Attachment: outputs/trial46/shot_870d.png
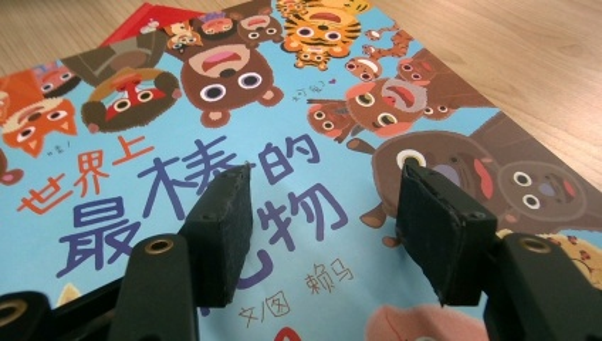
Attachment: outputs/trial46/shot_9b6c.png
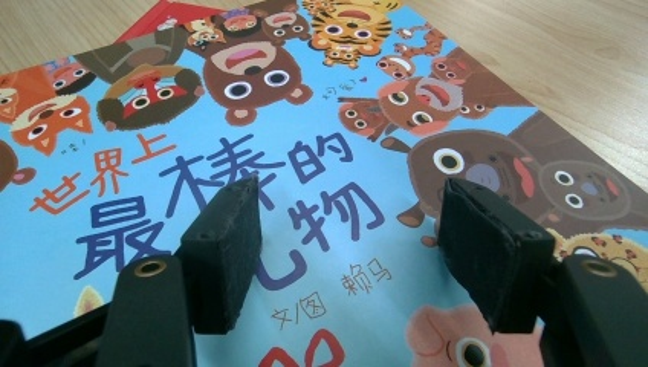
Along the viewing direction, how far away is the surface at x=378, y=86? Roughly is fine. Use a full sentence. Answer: In this image, the depth of the surface at x=378, y=86 is roughly 0.15 m.
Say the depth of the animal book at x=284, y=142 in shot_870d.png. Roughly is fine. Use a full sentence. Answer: The distance between the lens and the animal book at x=284, y=142 in shot_870d.png is 0.13 m.
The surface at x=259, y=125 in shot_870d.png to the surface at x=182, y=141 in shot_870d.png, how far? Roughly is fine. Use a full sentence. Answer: The distance from the surface at x=259, y=125 in shot_870d.png to the surface at x=182, y=141 in shot_870d.png is 0.03 m.
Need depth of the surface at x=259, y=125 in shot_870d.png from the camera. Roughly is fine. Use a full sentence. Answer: The estimated depth of the surface at x=259, y=125 in shot_870d.png from the camera is 0.13 m.
